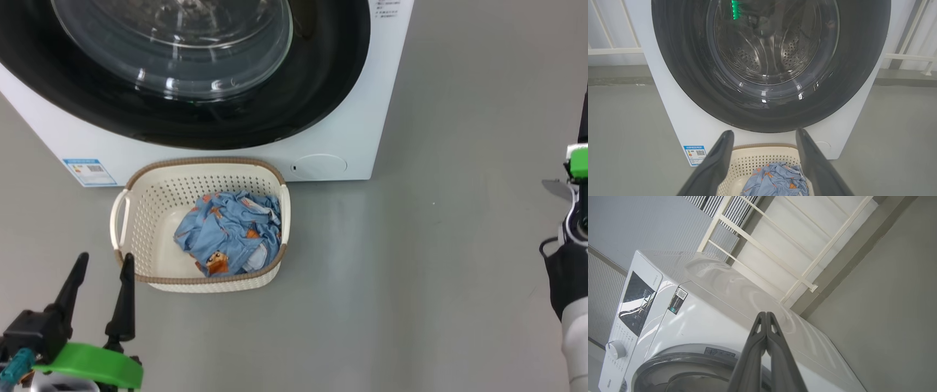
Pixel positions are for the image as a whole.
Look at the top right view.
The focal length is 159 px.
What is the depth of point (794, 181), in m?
0.462
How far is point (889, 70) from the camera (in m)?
1.403
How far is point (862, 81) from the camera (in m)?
0.365
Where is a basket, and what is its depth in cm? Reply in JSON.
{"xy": [743, 153], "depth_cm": 52.1}
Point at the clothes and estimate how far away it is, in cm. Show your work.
Location: (775, 185)
Endpoints: (740, 192), (807, 185)
Apparent size = sqrt((807 - 740)**2 + (192 - 185)**2) = 67 px
True size ~ 19.9 cm
Depth = focal length * true size / apparent size = 159 * 19.9 / 67 = 47.2 cm
